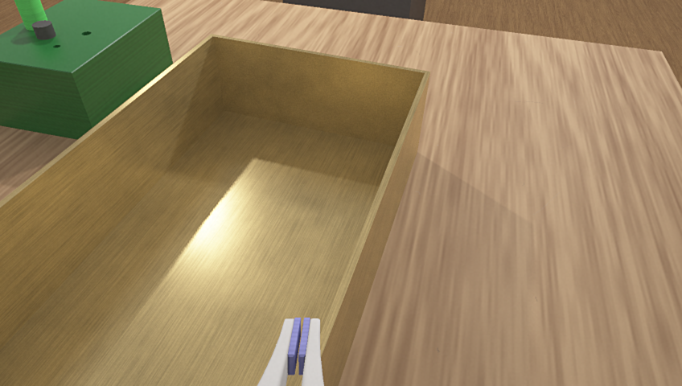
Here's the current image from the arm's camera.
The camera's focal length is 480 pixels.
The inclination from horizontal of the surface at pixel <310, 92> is 90 degrees.
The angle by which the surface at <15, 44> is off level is 0 degrees.
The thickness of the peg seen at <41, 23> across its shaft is 1.4 cm.
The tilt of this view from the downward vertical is 48 degrees.
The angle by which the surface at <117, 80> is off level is 90 degrees.
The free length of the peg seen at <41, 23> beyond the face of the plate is 1.0 cm.
